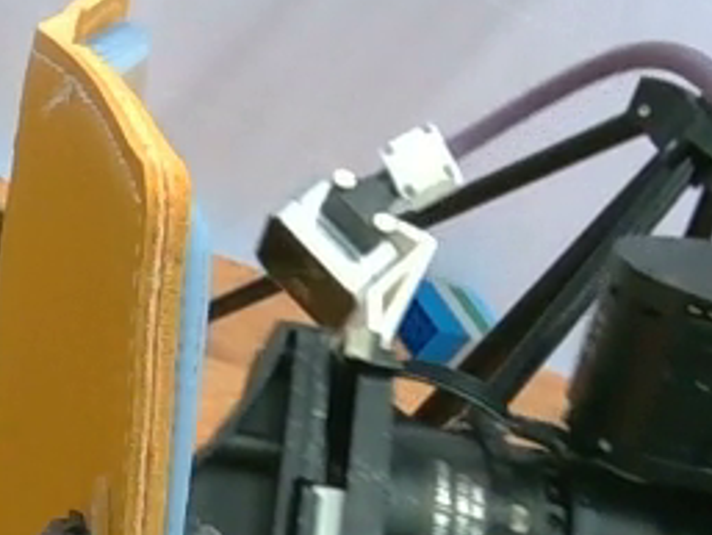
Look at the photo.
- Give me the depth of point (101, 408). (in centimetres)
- Approximately 12.0 centimetres
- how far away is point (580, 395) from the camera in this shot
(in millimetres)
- Approximately 349 millimetres
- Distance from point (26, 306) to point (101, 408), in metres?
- Approximately 0.049 metres
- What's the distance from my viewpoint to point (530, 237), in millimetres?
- Approximately 997 millimetres
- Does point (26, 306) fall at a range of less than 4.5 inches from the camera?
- No
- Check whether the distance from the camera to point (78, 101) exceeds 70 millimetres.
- Yes
